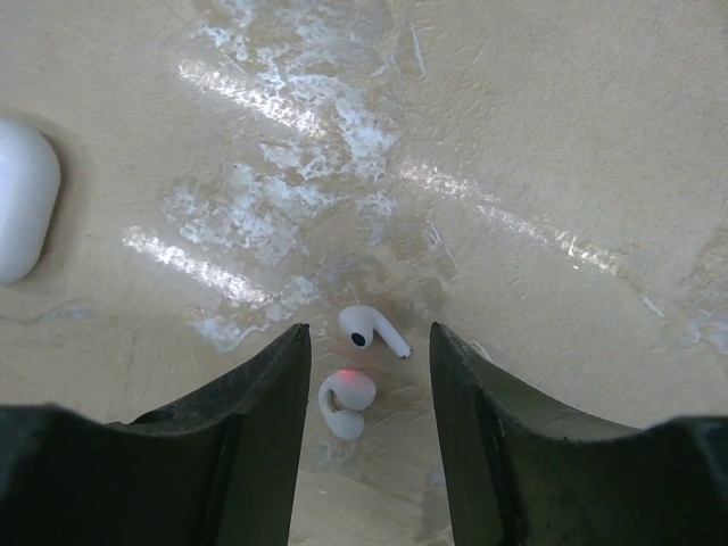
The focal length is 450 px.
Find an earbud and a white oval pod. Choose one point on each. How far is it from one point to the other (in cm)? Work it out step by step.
Earbud: pixel (360, 321), depth ≈ 16.9 cm
White oval pod: pixel (29, 162), depth ≈ 16.7 cm
Offset in the image plane ≈ 13.9 cm
Depth offset = 16.9 - 16.7 = 0.2 cm
Total distance = √(offset in the image plane² + depth offset²) = √(13.9² + 0.2²) = 13.9 cm
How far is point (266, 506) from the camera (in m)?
0.087
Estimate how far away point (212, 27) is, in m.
0.175
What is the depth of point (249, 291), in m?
0.186
